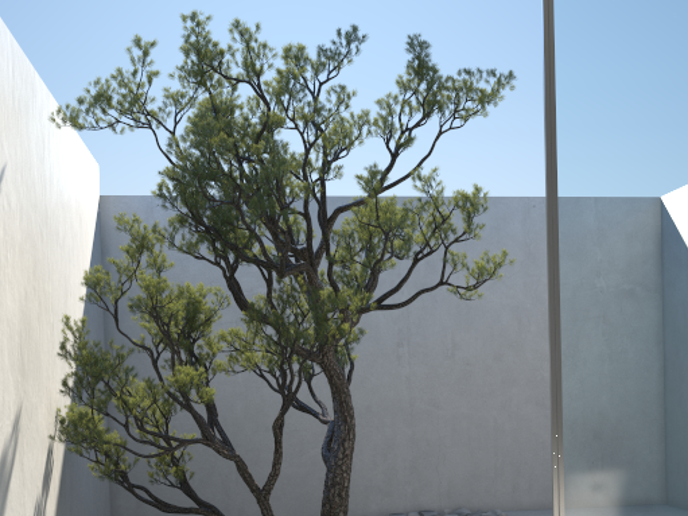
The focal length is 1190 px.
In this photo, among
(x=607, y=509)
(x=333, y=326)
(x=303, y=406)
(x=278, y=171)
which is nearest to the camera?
(x=607, y=509)

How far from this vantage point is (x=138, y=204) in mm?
10243

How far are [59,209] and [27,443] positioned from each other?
80.3 inches

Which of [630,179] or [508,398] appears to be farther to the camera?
[508,398]

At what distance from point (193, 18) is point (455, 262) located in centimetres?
193

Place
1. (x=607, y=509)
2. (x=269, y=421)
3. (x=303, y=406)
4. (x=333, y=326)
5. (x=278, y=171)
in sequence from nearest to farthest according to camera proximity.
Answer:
1. (x=607, y=509)
2. (x=278, y=171)
3. (x=333, y=326)
4. (x=303, y=406)
5. (x=269, y=421)

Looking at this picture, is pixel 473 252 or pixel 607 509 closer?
pixel 607 509

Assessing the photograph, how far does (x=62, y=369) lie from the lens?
7.72m

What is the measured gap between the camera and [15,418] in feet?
20.0

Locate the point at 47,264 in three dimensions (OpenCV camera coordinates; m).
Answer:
(-1.75, 0.06, 7.36)

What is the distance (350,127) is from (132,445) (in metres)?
4.13

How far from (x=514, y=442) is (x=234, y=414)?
2.44 meters

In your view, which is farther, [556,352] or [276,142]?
[276,142]

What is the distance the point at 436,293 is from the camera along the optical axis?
10.4 m

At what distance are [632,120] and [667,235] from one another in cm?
45

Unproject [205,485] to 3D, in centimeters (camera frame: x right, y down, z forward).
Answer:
(-117, 191, 1003)

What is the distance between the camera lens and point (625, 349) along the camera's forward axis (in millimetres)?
4466

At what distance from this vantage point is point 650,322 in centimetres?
448

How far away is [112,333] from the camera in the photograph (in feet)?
33.2

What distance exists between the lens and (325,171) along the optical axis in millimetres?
6753

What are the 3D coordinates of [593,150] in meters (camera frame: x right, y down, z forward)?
(0.94, -0.41, 4.54)

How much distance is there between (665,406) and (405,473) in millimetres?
5910

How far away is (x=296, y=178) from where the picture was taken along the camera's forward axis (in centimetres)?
688
